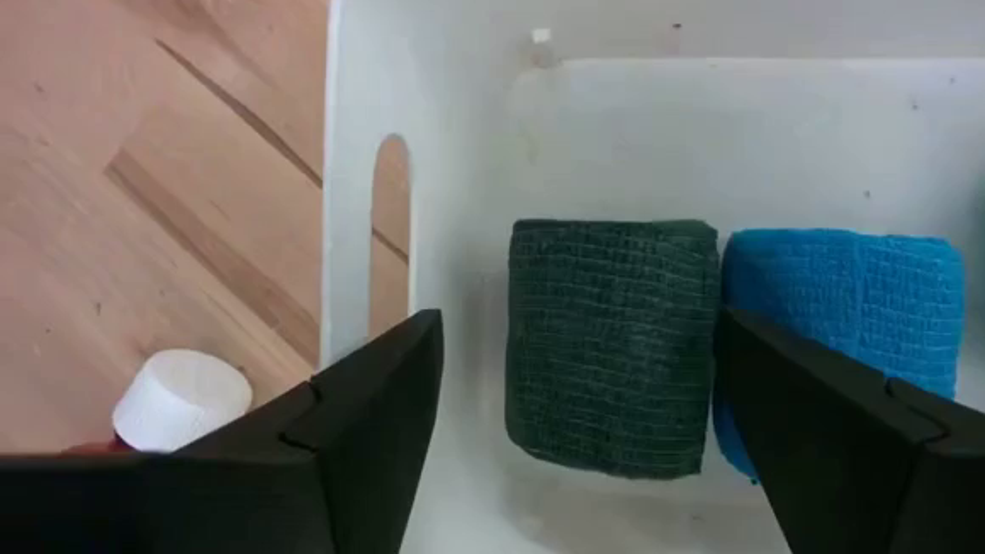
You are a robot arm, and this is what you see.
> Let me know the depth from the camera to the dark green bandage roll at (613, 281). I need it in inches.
4.4 in
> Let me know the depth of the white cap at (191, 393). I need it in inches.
6.0 in
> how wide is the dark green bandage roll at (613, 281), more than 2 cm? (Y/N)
Y
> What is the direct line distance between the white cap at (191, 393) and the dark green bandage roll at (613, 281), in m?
0.123 m
